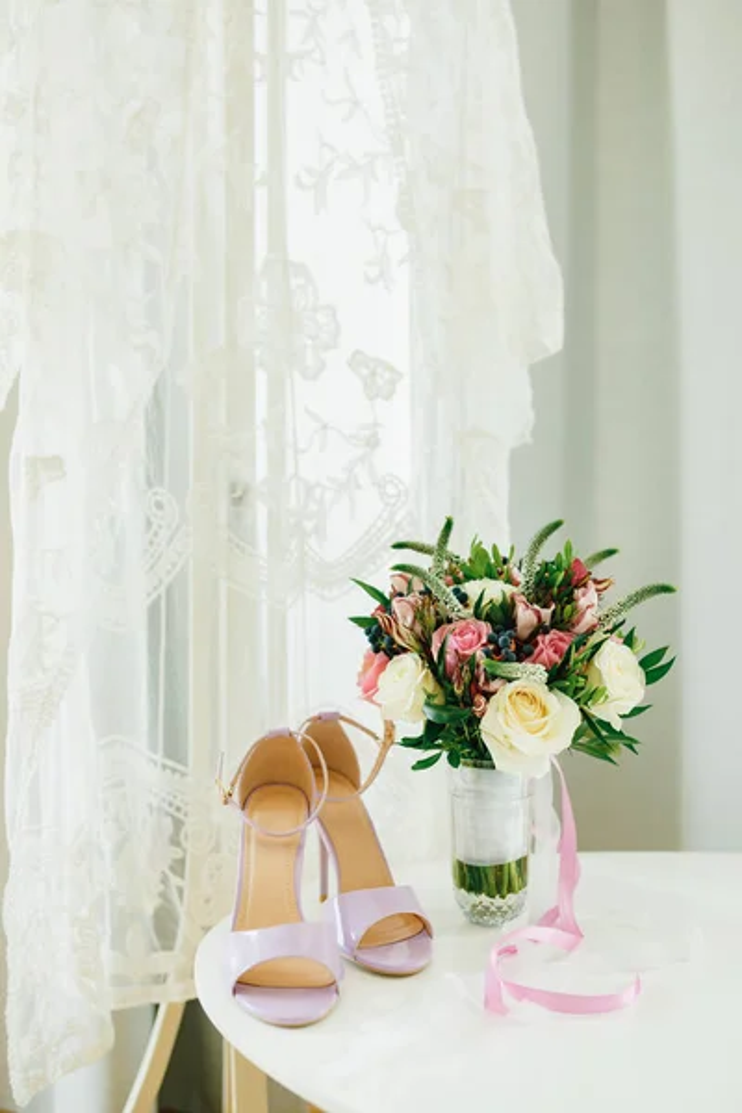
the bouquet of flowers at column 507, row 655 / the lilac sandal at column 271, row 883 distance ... 0.28 m
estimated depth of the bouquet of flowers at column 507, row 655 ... 1.18 m
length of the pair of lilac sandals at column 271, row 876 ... 0.24 m
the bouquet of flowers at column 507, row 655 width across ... 0.24 m
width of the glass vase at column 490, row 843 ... 0.06 m
